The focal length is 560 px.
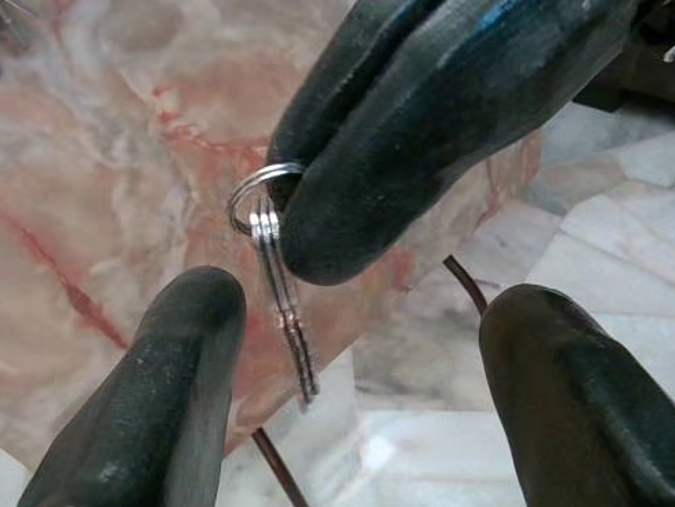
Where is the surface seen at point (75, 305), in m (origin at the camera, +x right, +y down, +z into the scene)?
(-0.240, 0.049, 0.506)

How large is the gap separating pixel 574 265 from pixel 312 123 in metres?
1.11

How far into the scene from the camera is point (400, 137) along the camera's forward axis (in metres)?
0.09

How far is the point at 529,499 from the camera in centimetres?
8.2

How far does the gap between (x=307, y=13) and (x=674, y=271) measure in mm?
845

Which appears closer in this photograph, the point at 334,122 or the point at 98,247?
the point at 334,122

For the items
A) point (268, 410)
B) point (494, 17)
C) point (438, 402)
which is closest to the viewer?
point (494, 17)

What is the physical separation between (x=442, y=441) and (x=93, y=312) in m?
0.62

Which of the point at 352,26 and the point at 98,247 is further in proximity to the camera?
the point at 98,247

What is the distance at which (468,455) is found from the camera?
887mm

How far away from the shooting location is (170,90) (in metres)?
0.50

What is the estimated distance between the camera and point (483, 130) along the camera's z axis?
0.09m

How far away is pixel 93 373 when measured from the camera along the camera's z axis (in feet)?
1.78

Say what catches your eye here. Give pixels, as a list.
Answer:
- single silver key (280, 285)

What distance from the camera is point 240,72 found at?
0.54 meters

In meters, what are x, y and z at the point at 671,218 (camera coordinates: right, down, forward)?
(0.662, -0.067, 1.121)

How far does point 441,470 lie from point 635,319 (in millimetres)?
439

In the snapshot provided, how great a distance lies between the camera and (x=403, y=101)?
8.5 cm
